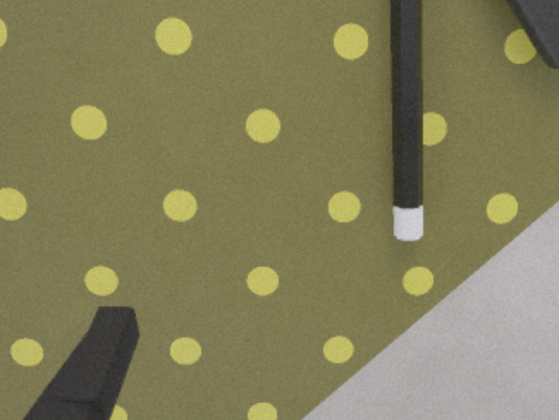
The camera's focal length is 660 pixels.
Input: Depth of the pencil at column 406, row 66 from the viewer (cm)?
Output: roughly 18.9 centimeters
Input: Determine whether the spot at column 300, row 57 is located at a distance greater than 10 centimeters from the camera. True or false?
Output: true
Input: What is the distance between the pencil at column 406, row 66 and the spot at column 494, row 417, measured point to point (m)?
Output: roughly 0.136 meters
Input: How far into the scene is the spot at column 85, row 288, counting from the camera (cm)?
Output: roughly 22.3 centimeters
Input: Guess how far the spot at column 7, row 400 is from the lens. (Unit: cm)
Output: roughly 23.7 centimeters
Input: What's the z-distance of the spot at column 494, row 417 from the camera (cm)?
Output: roughly 24.0 centimeters
